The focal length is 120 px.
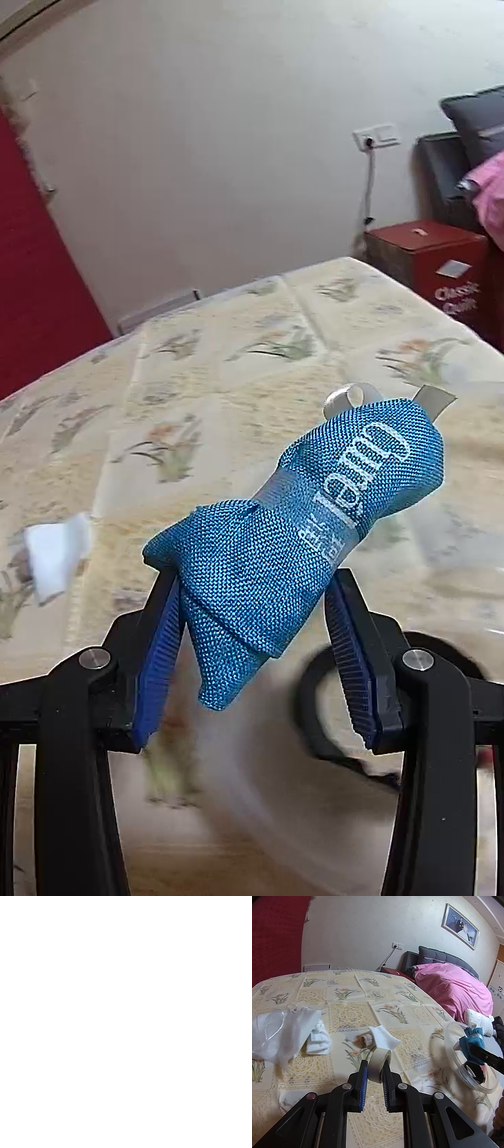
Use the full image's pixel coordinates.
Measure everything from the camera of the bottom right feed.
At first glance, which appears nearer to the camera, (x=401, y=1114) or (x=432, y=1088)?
(x=401, y=1114)

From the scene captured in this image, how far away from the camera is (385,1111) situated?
12.3 centimetres

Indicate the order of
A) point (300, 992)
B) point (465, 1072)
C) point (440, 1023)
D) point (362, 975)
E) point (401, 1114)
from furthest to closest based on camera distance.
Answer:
point (362, 975) > point (440, 1023) > point (300, 992) > point (465, 1072) > point (401, 1114)

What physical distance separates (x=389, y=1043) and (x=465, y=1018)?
115.1cm

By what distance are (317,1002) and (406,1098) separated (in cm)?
27.7

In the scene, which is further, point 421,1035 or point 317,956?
point 317,956

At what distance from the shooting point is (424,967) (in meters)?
1.453

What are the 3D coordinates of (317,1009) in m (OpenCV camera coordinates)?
(-0.138, -0.032, 0.247)

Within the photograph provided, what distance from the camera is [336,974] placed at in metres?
0.425

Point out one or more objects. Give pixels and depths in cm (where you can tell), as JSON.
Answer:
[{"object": "white cloth scrap", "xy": [385, 1037], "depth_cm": 21.8}, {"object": "white mesh bag", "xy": [278, 1032]}, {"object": "pouch", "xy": [472, 1043], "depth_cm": 16.3}, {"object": "folded white cloth", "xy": [319, 1040], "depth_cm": 15.9}, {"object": "pink cover", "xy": [452, 989], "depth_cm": 94.0}, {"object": "flowered tablecloth", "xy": [351, 1014], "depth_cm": 26.0}]

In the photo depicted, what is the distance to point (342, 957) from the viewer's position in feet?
4.861

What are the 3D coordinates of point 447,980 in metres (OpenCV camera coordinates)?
(0.690, -0.432, 1.002)

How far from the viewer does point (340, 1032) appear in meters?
0.212

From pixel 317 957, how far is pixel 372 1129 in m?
1.854

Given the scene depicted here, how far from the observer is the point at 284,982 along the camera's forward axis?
322 mm

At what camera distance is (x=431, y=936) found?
145.4cm

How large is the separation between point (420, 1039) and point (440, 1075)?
9.2 centimetres

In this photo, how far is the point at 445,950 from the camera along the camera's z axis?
1619mm
